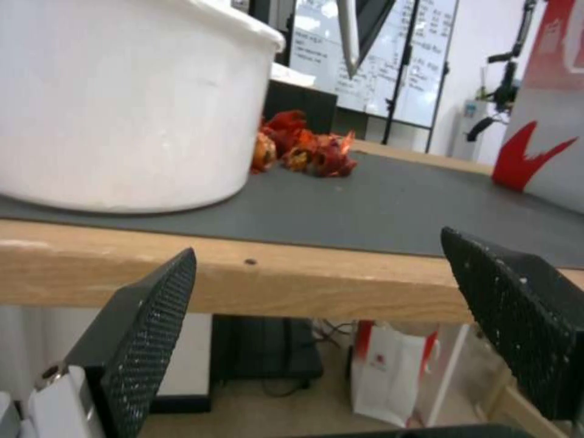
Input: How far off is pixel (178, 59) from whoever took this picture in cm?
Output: 13.6 cm
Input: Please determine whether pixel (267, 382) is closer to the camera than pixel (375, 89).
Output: yes
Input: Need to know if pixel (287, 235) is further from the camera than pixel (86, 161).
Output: yes
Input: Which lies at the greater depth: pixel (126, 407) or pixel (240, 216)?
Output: pixel (240, 216)
